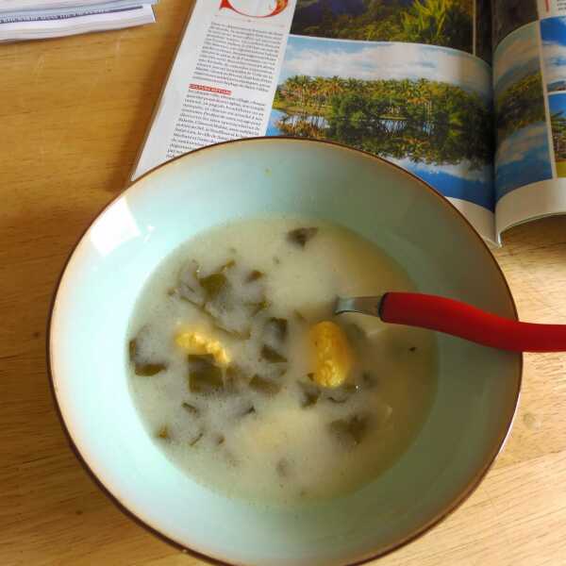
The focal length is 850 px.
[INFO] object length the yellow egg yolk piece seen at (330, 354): 31 mm
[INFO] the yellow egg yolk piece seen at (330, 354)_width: 18 mm
